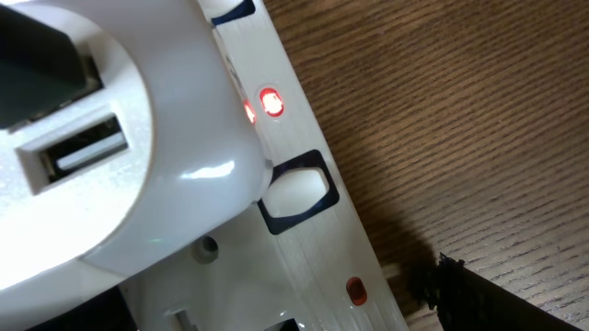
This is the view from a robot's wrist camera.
Q: fingertips to the small red light at (x=272, y=104), full move in tool frame pls
Roughly is fine.
A: Left by 5 mm; up by 53 mm; forward by 5 mm
